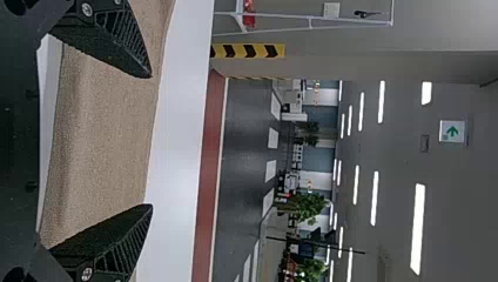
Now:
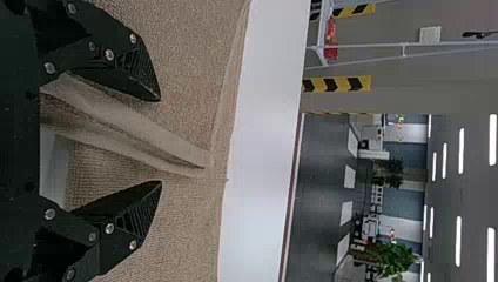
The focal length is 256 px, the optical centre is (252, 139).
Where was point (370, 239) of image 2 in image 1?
[291, 191]
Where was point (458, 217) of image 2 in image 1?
[357, 166]
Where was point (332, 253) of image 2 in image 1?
[259, 206]
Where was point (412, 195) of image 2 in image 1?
[326, 151]
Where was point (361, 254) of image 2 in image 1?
[283, 205]
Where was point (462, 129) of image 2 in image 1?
[362, 93]
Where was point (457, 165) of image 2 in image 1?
[358, 124]
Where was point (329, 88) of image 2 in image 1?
[249, 54]
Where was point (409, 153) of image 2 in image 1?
[324, 115]
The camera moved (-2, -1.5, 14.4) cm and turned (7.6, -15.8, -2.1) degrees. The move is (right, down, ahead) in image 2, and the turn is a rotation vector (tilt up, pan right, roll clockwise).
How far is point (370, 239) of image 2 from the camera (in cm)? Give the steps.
Same point in image 1: (291, 191)
Lens distortion: small
Without the rotation = (291, 191) rotated by (-7.6, 15.8, 2.1) degrees = (369, 237)
Parallax in y = 237 − 239 = -2 px, too small to triangulate
Estimated depth ≈ 819.6 cm
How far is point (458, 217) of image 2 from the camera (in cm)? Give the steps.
Same point in image 1: (357, 166)
Lens distortion: small
Without the rotation = (357, 166) rotated by (-7.6, 15.8, 2.1) degrees = (455, 215)
Parallax in x = 455 − 458 = -3 px, too small to triangulate
Estimated depth ≈ 664.5 cm
